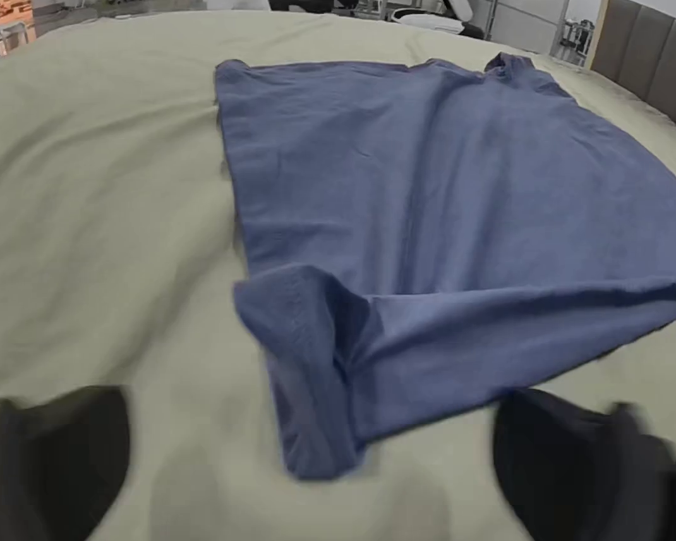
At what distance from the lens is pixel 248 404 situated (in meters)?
0.13

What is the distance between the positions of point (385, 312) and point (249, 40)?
56.7 centimetres

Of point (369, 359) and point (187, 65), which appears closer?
point (369, 359)

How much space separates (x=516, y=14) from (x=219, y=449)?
12.448ft

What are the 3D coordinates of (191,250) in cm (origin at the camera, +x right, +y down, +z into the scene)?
(-7.5, -0.9, 17.5)

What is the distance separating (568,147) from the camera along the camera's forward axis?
35.8cm

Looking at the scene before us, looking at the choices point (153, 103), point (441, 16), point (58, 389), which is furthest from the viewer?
point (441, 16)

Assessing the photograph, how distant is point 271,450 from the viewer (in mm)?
118

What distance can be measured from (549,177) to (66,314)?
1.232 ft

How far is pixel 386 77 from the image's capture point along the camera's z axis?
0.41 meters

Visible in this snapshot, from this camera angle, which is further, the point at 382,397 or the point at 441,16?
the point at 441,16

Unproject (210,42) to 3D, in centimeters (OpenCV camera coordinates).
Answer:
(-21.3, -38.3, 49.5)

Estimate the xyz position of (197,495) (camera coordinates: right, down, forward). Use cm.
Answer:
(-4.6, 7.9, 10.2)

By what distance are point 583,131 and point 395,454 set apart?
509 mm

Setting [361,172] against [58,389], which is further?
[361,172]

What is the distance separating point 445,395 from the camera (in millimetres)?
143

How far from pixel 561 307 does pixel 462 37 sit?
107.2 cm

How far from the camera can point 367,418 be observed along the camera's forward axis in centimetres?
13.3

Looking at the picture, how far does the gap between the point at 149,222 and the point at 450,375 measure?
0.17 meters

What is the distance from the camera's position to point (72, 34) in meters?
0.59

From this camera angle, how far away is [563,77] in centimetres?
75.6

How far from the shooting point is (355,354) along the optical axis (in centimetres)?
14.8

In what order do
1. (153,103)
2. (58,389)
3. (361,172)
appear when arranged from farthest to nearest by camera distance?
(153,103), (361,172), (58,389)
